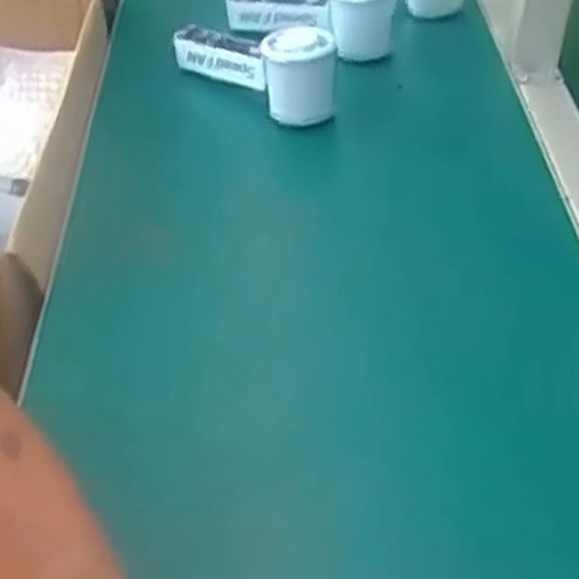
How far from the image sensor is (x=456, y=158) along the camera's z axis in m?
0.745

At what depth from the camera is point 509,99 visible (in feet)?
2.451

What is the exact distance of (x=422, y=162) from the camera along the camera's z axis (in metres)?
0.757

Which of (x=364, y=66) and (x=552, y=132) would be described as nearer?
(x=552, y=132)

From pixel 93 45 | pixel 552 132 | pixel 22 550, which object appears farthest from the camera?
pixel 93 45

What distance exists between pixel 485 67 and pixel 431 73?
45 millimetres

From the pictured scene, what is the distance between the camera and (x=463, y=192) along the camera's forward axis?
0.729 metres

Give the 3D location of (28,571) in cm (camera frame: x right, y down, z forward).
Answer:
(-10.4, 11.2, 36.8)

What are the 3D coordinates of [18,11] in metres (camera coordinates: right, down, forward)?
(-0.239, -0.245, 0.842)

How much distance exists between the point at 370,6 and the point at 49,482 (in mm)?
530

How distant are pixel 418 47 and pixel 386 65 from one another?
0.102 ft

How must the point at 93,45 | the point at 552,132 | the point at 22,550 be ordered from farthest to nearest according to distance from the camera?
the point at 93,45
the point at 552,132
the point at 22,550

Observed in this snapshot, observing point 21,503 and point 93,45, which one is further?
point 93,45

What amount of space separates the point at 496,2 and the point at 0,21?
504 mm

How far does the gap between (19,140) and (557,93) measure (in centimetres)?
44.5

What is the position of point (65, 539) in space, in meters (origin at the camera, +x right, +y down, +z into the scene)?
(-0.092, 0.103, 0.380)

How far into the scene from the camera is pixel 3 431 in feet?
1.383

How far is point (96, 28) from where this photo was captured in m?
0.809

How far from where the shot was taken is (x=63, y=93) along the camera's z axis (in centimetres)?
78.7

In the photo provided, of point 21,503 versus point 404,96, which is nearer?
point 21,503

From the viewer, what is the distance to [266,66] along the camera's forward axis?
0.717 m

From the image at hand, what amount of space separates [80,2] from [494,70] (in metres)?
0.353

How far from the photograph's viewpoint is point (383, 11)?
80.0 centimetres
